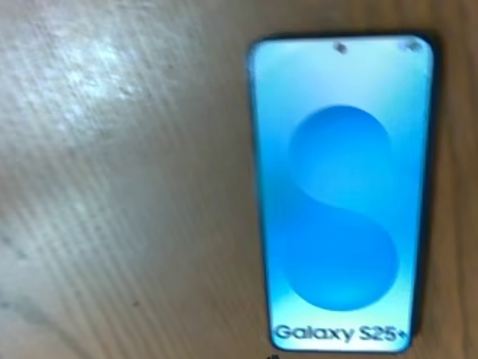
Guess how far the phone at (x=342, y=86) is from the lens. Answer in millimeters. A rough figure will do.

193 mm.

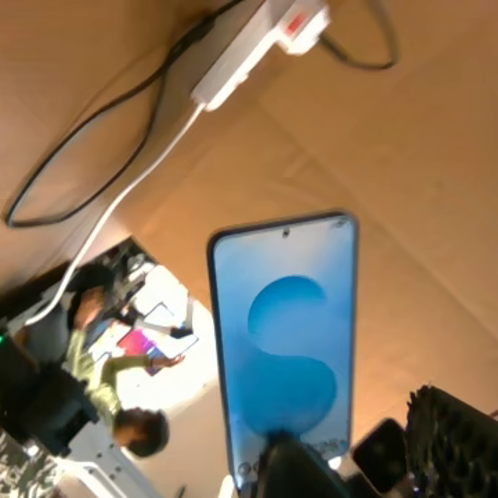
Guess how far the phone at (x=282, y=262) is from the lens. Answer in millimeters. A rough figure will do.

224 mm.

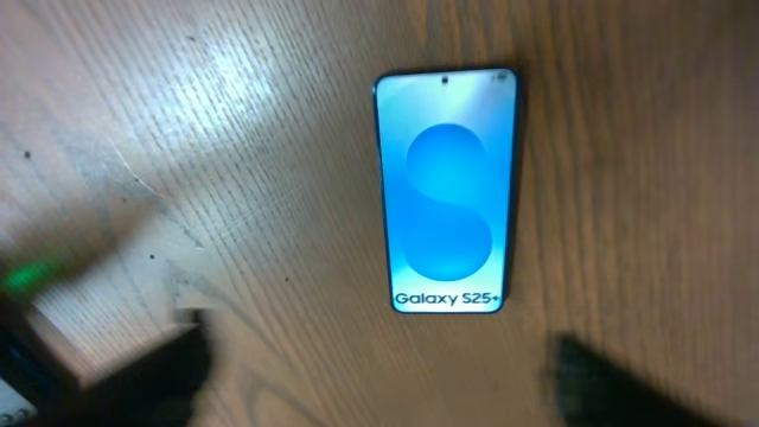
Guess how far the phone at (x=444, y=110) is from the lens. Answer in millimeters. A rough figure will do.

204 mm.

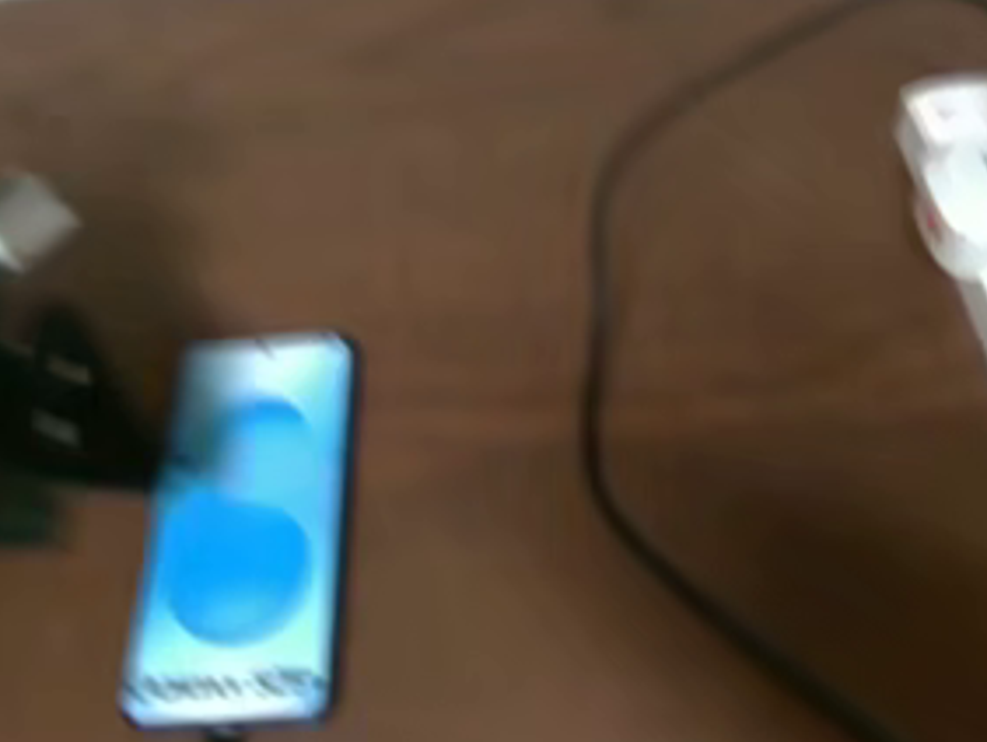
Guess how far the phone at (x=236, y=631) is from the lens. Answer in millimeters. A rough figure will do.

407 mm.

